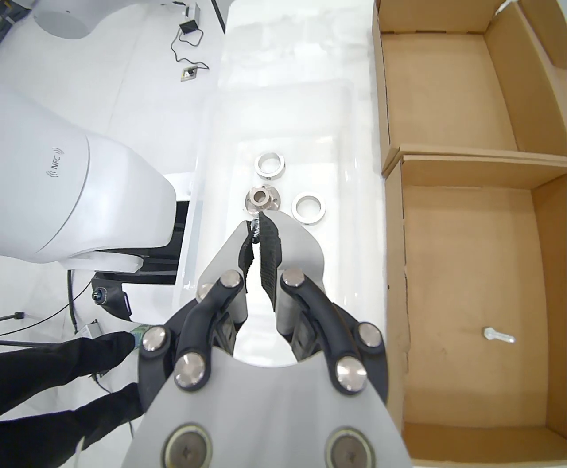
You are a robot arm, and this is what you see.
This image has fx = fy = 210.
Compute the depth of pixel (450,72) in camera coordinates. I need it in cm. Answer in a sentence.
Measured from the camera, pixel (450,72) is 32.3 centimetres away.
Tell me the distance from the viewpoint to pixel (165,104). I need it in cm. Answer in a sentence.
From where the picture was taken, pixel (165,104) is about 137.0 centimetres away.
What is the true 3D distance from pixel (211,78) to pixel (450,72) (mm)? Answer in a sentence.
The real-world distance between pixel (211,78) and pixel (450,72) is approximately 1377 millimetres.
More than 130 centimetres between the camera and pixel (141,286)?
no
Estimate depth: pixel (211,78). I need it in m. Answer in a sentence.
Relative to the camera, pixel (211,78) sits at a depth of 1.303 metres.
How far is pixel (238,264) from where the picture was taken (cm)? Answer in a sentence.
From where the picture was taken, pixel (238,264) is about 9.8 centimetres away.
